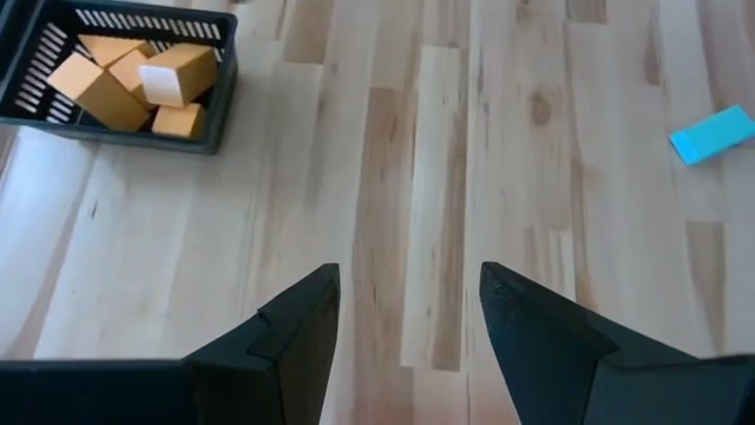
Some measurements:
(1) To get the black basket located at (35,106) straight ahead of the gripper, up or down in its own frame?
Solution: Shift up.
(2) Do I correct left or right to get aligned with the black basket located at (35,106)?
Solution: Easy: left.
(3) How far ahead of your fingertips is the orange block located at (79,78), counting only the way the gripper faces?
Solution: Close to 18.8 cm.
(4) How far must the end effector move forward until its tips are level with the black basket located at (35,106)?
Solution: Around 21.1 cm to go.
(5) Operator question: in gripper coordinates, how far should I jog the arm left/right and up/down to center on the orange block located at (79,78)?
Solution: It's 22.4 cm left and 5.6 cm up in the gripper's frame.
